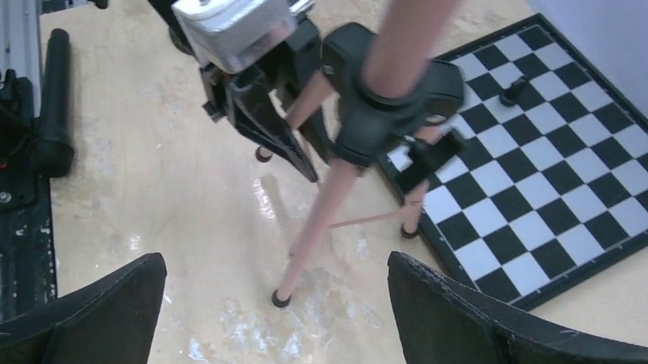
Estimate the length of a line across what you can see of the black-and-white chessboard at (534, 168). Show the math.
Actual size ≈ 31.7 cm
Opposite edges: (467, 45), (592, 274)
Size in pixels = √((592 - 467)² + (274 - 45)²) = 261 px
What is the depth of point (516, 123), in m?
0.494
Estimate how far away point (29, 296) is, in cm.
46.0
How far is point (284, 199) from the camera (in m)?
0.494
